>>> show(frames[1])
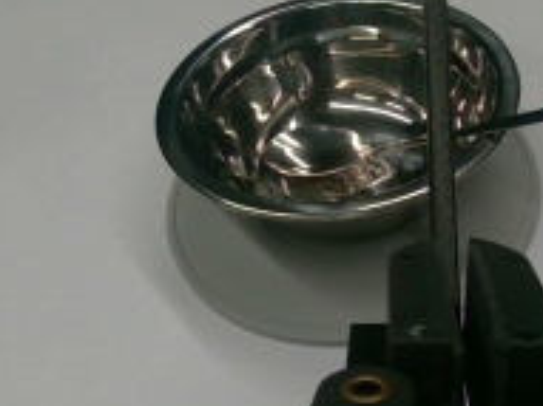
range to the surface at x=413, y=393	67 millimetres.
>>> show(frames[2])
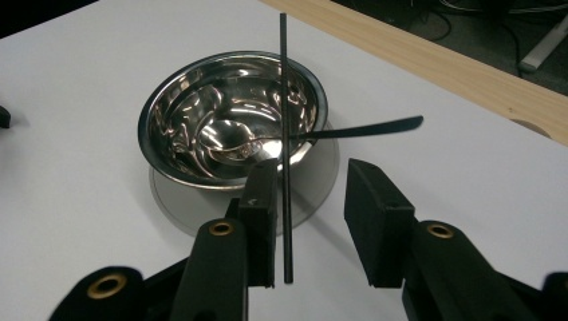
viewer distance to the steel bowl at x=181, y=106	242 millimetres.
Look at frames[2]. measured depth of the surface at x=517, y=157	238 millimetres.
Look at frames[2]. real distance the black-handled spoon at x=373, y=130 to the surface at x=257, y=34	258 millimetres.
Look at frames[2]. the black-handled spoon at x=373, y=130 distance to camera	159 millimetres.
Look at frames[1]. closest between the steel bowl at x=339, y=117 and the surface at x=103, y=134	The steel bowl at x=339, y=117.
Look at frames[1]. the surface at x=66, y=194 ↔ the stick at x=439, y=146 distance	228 millimetres.
